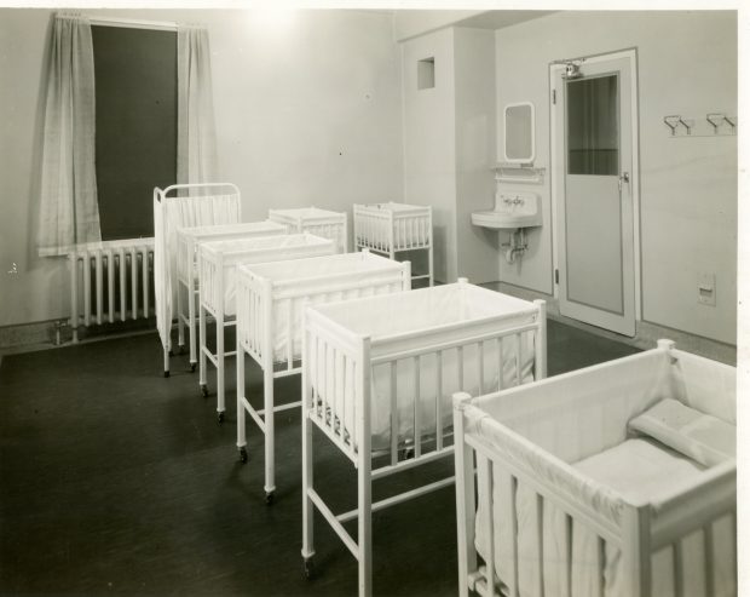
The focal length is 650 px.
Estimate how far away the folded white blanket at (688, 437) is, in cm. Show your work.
Opposite edges: (637, 415), (735, 457)
Physical size ≈ 24.4 cm
Apparent size = √((735 − 637)² + (457 − 415)²) = 107 px
Distance = focal length × physical size ÷ apparent size = 650 × 24.4 ÷ 107 = 148.2 cm
